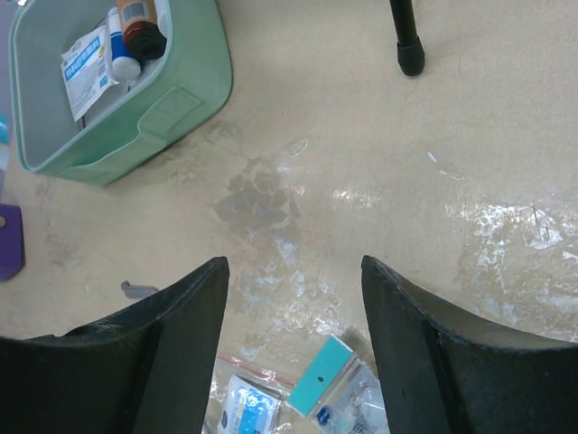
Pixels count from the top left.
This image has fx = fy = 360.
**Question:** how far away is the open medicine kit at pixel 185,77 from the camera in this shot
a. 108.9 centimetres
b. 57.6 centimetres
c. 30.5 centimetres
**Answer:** c

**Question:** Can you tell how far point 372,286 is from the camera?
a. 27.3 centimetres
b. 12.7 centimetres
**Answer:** b

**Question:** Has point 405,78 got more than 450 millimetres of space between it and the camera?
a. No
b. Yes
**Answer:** a

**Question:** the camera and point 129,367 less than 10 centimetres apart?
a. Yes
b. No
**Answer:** a

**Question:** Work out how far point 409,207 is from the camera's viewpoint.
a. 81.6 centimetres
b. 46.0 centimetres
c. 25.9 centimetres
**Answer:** c

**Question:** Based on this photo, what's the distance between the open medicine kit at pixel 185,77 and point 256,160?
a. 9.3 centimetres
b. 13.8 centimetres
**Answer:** a

